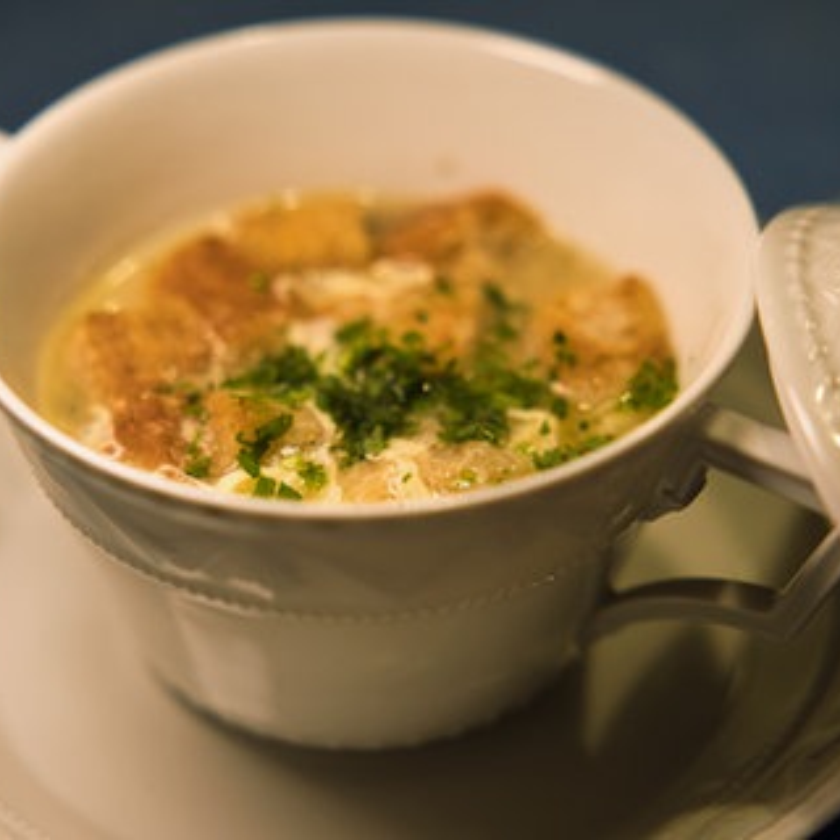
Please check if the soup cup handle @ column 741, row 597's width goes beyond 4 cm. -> No.
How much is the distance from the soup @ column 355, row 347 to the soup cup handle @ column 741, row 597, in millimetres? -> Approximately 65 mm.
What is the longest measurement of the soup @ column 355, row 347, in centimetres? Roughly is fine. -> Approximately 9 cm.
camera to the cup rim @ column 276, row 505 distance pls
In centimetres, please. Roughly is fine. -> It's roughly 23 cm from the lens.
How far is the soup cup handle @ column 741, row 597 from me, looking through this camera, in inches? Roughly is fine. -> It's roughly 10 in from the lens.
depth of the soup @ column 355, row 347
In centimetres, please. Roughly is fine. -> Somewhere near 29 cm.
